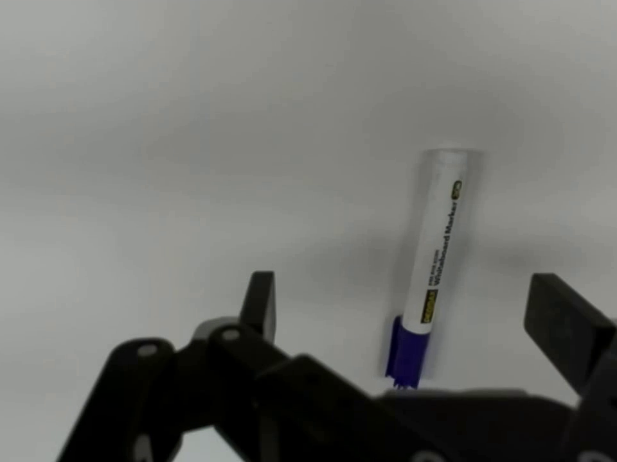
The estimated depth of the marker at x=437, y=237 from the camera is 0.23 m.
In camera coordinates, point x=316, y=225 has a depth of 0.25 m.
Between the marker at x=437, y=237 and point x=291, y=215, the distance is 0.08 m.
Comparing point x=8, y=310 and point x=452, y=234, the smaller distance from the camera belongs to point x=452, y=234.
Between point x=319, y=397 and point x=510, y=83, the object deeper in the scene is point x=510, y=83.
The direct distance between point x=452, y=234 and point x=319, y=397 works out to 0.16 m.
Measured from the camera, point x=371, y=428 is 0.08 m away.
